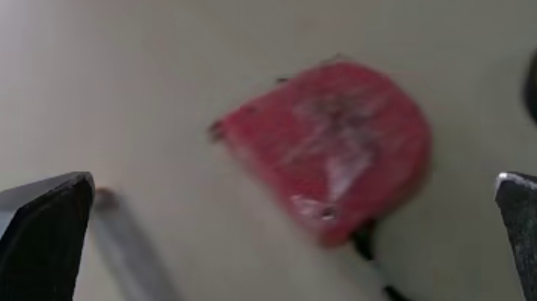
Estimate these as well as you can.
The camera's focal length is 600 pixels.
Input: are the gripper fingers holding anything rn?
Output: No, there's nothing held between them.
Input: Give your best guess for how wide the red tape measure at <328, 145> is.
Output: 0.056 m.
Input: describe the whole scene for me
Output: A worn red tape measure with a dark strap lies on a plain, pale surface, and the image is quite blurry. A grey, rod-like object is partly in view at the lower left, and a bit of something black shows at the right edge. The dark gripper fingers are at the left and right edges.
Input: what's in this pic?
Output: A blurry wrist-camera view of a scuffed red tape measure on a pale surface, with dark gripper fingers at both sides and a grey rod-like object at the lower left.
